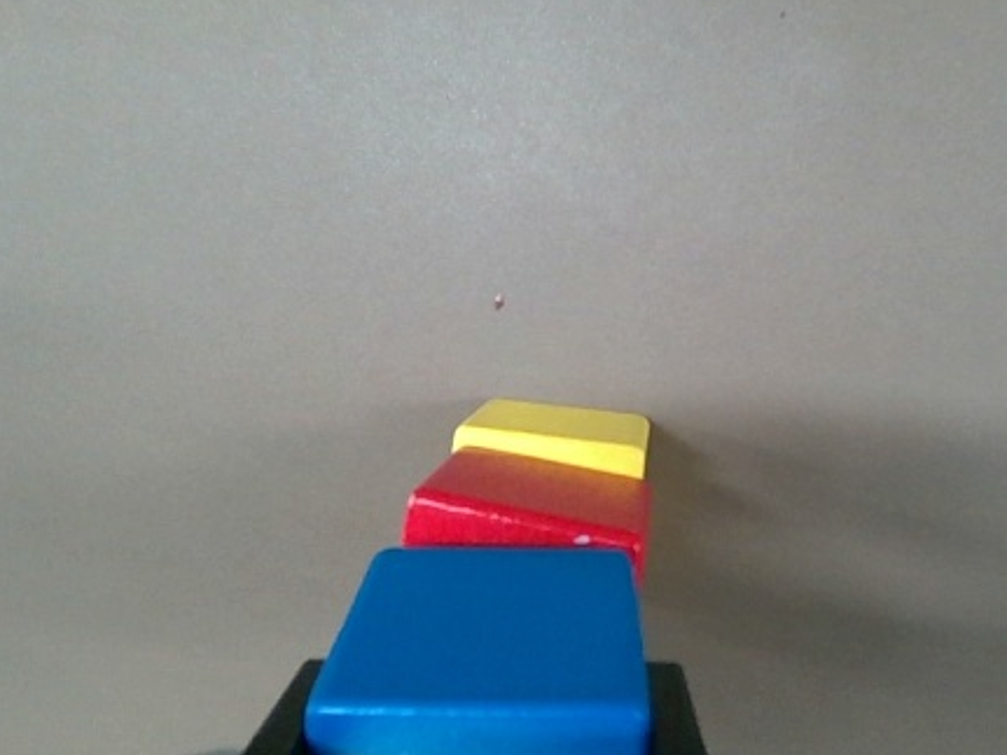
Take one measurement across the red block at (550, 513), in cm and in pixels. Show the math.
True span ≈ 4.8 cm
Edge pixels: (414, 492), (645, 528)
Span in the image = sqrt((645 - 414)^2 + (528 - 492)^2) = 234 px
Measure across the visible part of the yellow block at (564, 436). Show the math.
True span ≈ 4.9 cm
Edge pixels: (464, 421), (646, 449)
Span in the image = sqrt((646 - 464)^2 + (449 - 421)^2) = 184 px
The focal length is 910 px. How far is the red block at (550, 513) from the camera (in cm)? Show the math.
Distance from the camera = focal length * true span / span in the image = 910 * 4.8 / 234 = 18.7 cm
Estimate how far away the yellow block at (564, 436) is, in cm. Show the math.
Distance from the camera = focal length * true span / span in the image = 910 * 4.9 / 184 = 24.2 cm
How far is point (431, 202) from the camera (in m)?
0.270
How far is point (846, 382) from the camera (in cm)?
26.4
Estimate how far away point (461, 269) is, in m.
0.272
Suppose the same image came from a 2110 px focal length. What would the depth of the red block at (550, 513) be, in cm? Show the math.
Distance from the camera = focal length * true span / span in the image = 2110 * 4.8 / 234 = 43.3 cm
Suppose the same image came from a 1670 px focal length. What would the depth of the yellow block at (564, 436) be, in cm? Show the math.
Distance from the camera = focal length * true span / span in the image = 1670 * 4.9 / 184 = 44.5 cm
